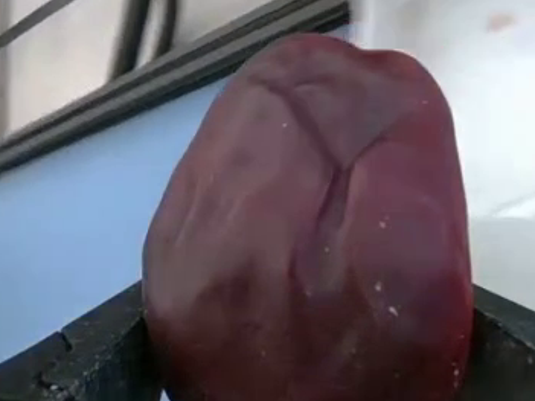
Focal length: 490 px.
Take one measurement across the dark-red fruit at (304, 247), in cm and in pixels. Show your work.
True size ≈ 5.4 cm
Endpoints: (144, 247), (468, 247)
Size in pixels = 468 − 144 = 324 px
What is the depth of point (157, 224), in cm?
8.7
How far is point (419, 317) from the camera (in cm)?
7.3
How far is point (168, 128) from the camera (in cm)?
31.0
